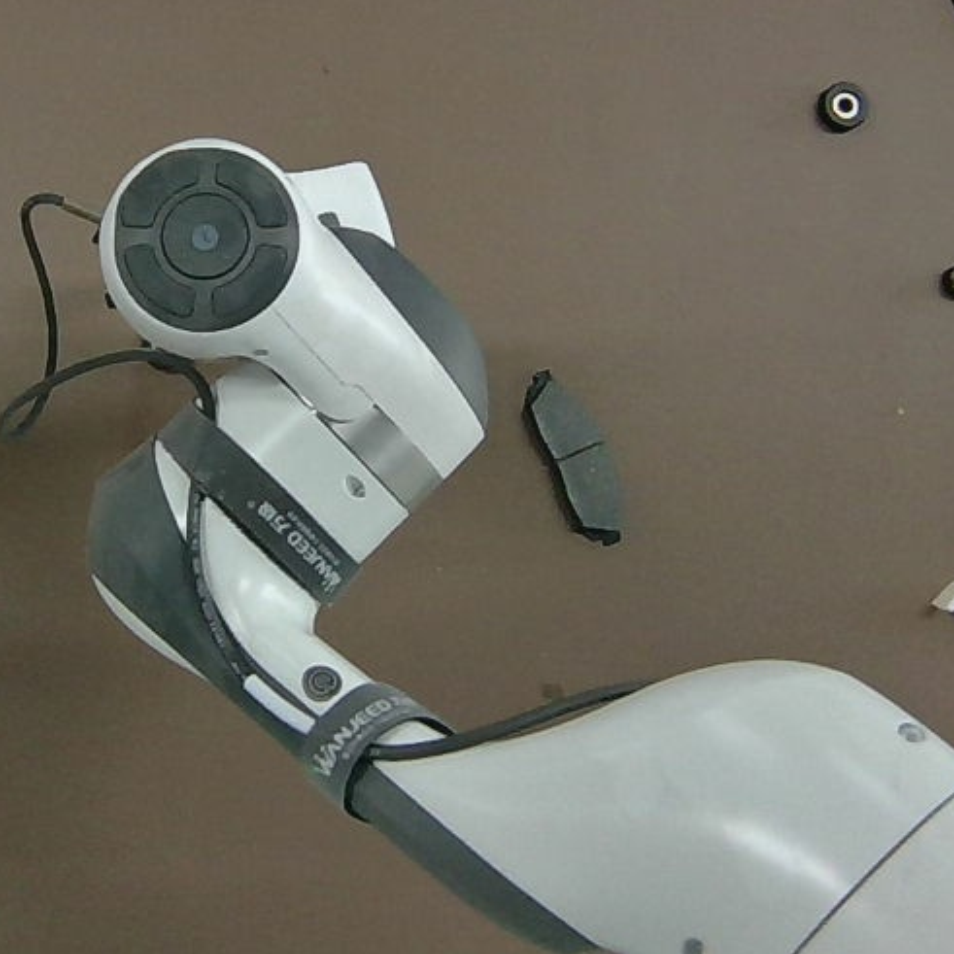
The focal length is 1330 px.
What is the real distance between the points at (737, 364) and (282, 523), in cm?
47.1
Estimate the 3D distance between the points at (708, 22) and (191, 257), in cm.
55.6
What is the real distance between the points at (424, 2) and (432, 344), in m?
0.442
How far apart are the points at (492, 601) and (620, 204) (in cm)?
27.6
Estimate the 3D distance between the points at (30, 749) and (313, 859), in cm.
19.2
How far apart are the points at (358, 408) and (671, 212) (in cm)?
44.7
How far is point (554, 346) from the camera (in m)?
0.884
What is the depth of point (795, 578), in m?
0.861
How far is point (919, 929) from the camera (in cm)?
37.0
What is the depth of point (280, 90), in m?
0.900
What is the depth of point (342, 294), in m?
0.511
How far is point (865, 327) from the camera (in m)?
0.887
